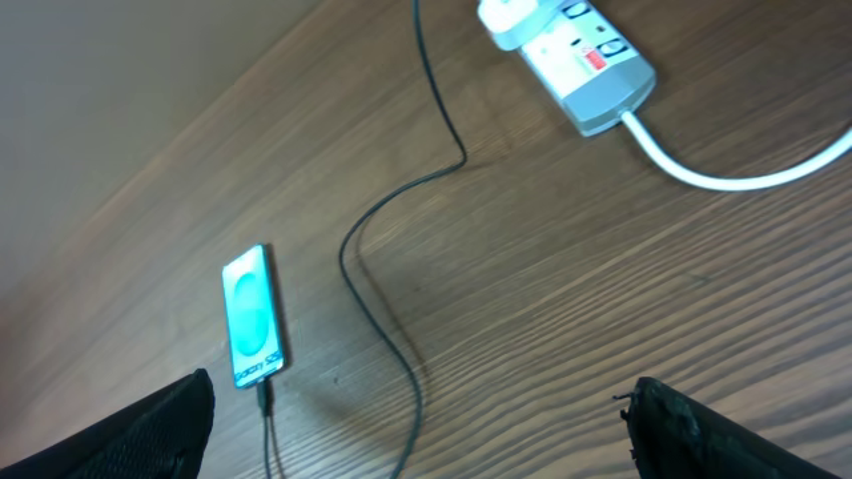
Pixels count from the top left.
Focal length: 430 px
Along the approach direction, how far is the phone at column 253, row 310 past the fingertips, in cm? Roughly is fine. I'd say 32 cm.
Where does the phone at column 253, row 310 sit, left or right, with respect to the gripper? Left, I think.
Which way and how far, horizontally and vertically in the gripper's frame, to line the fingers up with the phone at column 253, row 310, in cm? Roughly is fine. It's 18 cm to the left and 19 cm down.
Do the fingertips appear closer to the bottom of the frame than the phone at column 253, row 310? Yes.
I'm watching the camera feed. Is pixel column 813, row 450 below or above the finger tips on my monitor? Pixel column 813, row 450 appears below the finger tips in the photo.
